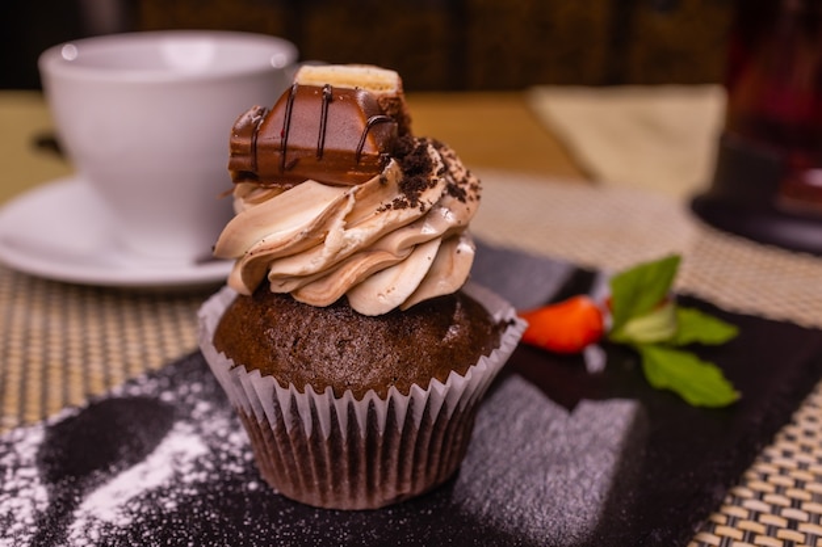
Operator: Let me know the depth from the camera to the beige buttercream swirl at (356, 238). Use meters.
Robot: About 0.31 meters.
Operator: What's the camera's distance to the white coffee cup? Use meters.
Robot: About 0.42 meters.
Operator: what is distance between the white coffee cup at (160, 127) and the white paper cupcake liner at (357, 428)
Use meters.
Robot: About 0.14 meters.
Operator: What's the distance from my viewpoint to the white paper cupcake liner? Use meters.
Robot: About 0.33 meters.
